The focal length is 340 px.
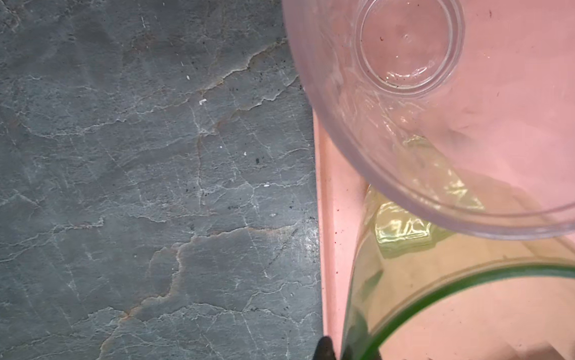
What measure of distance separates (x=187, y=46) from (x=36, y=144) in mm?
111

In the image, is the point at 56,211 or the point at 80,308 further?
the point at 80,308

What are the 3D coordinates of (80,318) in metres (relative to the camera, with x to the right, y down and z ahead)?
(-0.140, 0.089, 0.270)

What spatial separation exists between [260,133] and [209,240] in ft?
0.249

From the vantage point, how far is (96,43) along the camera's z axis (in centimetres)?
21.0

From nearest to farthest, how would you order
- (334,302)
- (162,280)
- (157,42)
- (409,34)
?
(409,34)
(157,42)
(334,302)
(162,280)

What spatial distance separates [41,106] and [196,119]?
0.298 feet

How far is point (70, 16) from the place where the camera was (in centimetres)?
20.8

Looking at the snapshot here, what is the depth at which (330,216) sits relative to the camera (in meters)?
0.210

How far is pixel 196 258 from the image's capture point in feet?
0.793

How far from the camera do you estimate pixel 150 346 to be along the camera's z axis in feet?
0.884

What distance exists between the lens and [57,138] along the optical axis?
0.760 ft

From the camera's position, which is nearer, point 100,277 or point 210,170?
point 210,170

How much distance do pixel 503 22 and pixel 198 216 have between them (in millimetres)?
210

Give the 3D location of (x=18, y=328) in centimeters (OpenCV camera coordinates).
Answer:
(-18.4, 9.7, 28.1)

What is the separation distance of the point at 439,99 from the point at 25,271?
289mm

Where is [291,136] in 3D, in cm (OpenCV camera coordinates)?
(0.4, -2.5, 20.6)

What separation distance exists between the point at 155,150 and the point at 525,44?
0.223 meters

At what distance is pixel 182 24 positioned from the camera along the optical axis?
198 mm

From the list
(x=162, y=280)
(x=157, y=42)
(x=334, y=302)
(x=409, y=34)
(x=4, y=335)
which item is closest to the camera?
(x=409, y=34)

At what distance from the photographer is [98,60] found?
21.3 centimetres

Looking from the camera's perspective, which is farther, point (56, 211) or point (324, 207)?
point (56, 211)

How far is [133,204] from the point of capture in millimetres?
237
